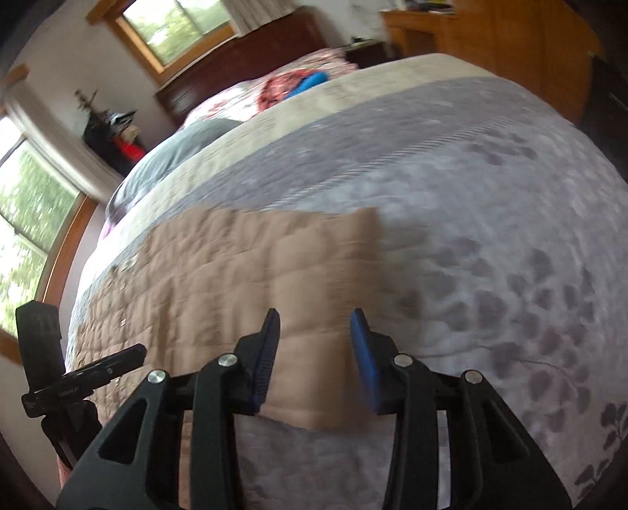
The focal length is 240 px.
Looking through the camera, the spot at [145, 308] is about 27.9 centimetres away.
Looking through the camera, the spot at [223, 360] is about 7.6 centimetres away.
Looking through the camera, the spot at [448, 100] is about 24.9 centimetres away.
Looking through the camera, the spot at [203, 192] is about 37.5 centimetres away.
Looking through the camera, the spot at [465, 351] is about 13.3 centimetres away.
